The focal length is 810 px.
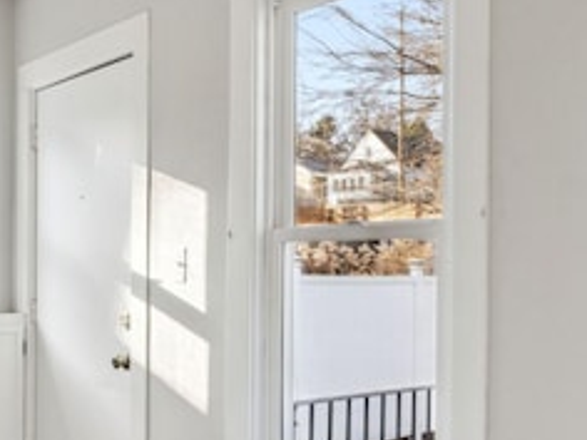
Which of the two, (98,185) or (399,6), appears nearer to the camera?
(399,6)

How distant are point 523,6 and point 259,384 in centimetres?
141

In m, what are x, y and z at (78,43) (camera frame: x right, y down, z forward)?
(-0.96, -0.77, 3.56)

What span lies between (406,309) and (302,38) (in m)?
0.97

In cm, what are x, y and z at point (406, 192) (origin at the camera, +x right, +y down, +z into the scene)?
(32, -7, 237)

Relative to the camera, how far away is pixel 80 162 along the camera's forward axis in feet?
11.8

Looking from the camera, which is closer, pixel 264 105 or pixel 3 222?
pixel 264 105

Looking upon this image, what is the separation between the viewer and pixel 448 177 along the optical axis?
7.09 ft

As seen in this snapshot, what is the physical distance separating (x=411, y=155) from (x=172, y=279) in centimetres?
112

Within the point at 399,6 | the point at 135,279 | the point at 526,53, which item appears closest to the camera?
the point at 526,53

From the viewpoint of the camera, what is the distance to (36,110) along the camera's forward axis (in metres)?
3.89

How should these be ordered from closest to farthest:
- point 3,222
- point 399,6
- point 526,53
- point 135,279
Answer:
point 526,53
point 399,6
point 135,279
point 3,222

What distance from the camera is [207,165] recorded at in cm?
290

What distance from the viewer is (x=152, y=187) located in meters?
3.14

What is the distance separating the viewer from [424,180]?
2.33 m

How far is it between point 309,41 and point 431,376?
1.15m

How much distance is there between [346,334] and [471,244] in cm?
60

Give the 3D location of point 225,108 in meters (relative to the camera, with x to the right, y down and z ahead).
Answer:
(-0.24, -0.39, 2.84)

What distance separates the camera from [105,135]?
3.45 metres

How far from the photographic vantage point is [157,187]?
312 centimetres

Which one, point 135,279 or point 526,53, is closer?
point 526,53

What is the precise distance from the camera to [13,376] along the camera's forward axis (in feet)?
12.3

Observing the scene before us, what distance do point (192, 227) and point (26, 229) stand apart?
131 cm
